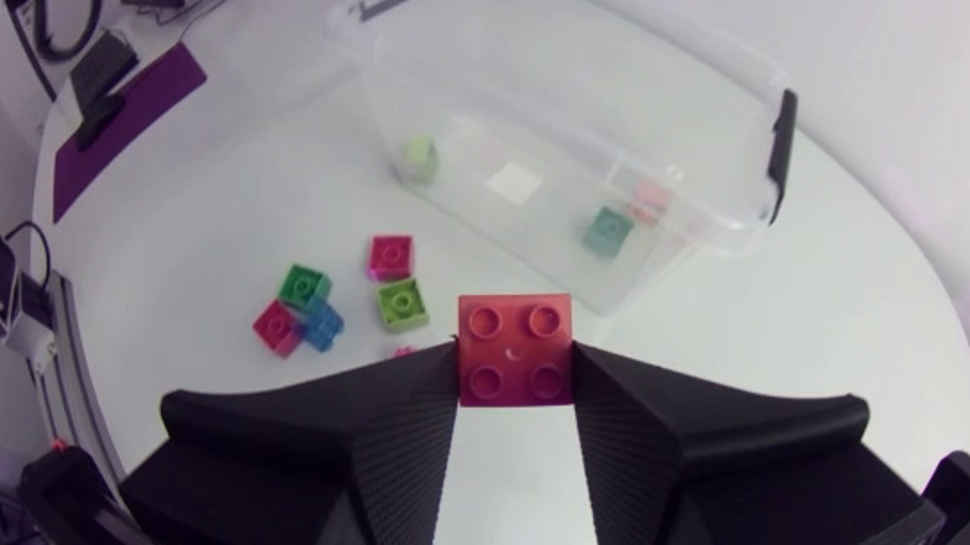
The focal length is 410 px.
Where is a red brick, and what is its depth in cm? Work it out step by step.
Position in the image: (515, 347)
Opposite edges: (515, 295), (515, 406)
Size in pixels = 406 - 295 = 111 px
Real size: about 2.9 cm
Depth = focal length * real size / size in pixels = 410 * 2.9 / 111 = 10.7 cm
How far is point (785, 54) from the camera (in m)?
0.445
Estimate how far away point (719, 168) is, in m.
0.308
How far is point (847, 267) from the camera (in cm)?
36.7
